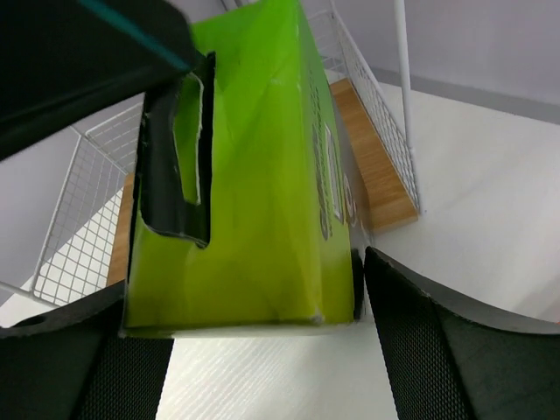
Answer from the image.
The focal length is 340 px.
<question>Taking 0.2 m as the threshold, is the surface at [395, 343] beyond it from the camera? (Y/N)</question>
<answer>N</answer>
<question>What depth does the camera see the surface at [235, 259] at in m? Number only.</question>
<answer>0.075</answer>
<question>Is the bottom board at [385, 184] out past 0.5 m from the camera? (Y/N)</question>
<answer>N</answer>
